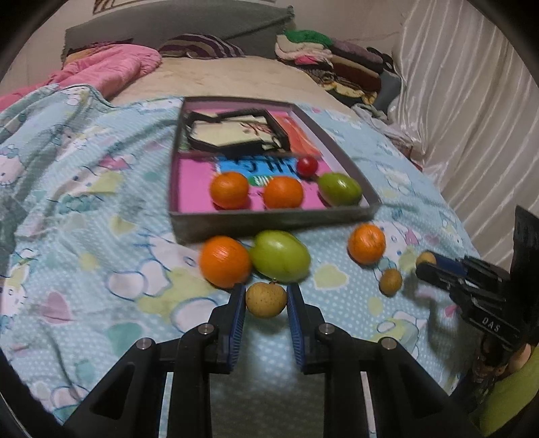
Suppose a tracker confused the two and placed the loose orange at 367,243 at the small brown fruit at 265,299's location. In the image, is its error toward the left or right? Left
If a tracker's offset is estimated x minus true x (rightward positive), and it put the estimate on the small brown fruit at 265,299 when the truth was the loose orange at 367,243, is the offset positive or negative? Negative
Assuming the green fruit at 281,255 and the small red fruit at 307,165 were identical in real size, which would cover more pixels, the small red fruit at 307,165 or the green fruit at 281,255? The green fruit
